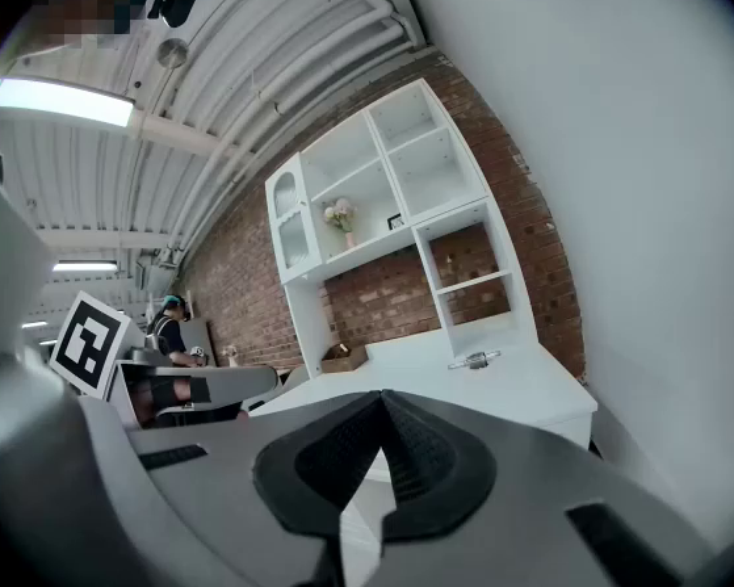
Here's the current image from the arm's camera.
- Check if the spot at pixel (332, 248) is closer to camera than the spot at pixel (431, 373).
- no
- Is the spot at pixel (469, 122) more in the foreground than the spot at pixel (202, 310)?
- yes
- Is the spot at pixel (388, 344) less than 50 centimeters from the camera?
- no
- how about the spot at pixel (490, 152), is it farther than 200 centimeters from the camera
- no
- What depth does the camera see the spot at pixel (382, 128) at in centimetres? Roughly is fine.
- about 86 centimeters
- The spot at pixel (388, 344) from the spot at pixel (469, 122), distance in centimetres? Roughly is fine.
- about 130 centimeters
